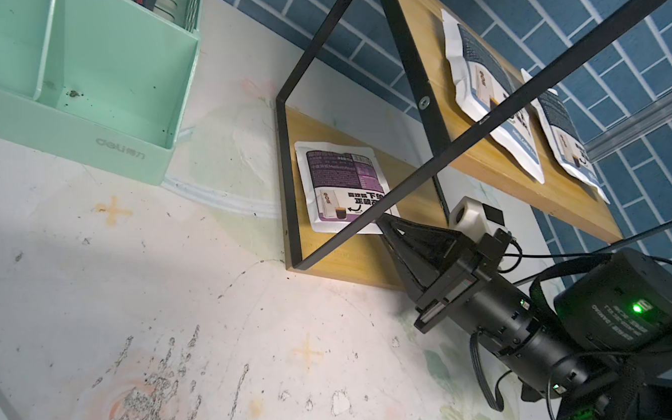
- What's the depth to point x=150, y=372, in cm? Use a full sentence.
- From the lens, point x=150, y=372 is about 20.0 cm away.
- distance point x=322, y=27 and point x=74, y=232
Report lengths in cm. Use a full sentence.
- distance from point x=322, y=27 to point x=74, y=232 is roughly 28.7 cm
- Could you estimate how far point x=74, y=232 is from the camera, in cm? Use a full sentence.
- In camera coordinates, point x=74, y=232 has a depth of 21.3 cm.
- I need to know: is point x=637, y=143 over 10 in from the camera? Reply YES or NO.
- YES
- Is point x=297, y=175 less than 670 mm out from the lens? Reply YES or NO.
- YES
